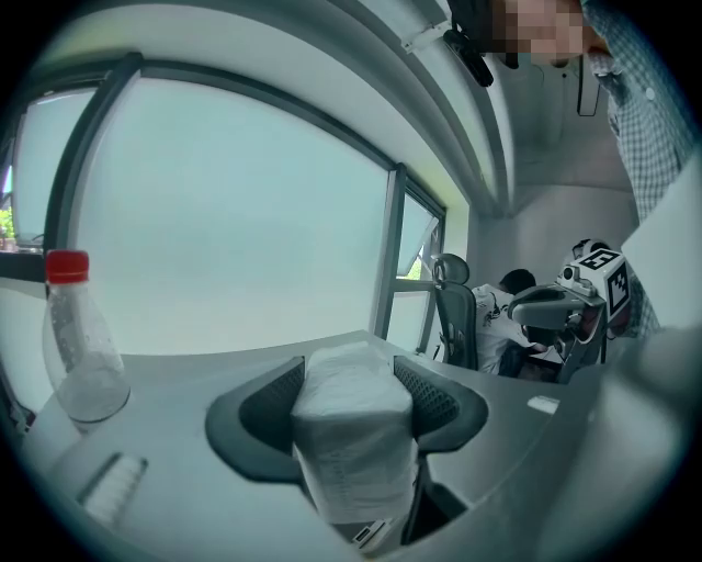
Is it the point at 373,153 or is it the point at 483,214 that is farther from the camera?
the point at 483,214

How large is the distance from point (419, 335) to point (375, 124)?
1.971 metres

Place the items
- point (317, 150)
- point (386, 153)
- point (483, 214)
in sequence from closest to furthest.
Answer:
point (317, 150)
point (386, 153)
point (483, 214)

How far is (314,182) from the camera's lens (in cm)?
76.1

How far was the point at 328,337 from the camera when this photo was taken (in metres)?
0.497

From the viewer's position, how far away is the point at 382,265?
1.118 meters

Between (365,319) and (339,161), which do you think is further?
(365,319)

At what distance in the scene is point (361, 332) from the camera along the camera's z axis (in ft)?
1.924

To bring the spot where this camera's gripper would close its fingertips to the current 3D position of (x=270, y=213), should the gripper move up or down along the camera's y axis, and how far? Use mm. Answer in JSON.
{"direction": "up", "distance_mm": 334}

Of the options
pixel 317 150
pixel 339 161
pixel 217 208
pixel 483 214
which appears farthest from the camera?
pixel 483 214

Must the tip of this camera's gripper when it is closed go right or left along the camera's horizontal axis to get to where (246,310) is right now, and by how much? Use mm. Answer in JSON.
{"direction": "left", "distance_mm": 462}

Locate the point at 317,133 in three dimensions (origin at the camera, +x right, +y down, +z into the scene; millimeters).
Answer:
(-177, -774, 711)

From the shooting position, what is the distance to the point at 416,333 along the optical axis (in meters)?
1.741

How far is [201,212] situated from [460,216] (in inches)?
78.44

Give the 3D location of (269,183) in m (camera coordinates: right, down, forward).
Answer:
(-0.356, -0.412, 0.625)

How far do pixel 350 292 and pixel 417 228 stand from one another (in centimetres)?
105.8

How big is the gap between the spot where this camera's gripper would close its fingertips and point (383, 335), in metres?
1.104

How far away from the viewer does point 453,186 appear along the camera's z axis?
3.709 ft

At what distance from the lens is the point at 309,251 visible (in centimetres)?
80.7

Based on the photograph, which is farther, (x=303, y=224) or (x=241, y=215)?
(x=303, y=224)

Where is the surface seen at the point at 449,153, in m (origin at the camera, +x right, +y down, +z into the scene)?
(0.771, -0.979, 1.002)

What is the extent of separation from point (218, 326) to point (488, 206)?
2782mm

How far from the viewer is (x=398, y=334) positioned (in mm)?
1476

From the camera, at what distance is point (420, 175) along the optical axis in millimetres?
1092

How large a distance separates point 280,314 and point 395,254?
0.794 m

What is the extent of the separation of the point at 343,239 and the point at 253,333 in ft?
2.206

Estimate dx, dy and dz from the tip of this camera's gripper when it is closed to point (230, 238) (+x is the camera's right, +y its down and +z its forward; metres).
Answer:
(-0.484, -0.209, 0.456)
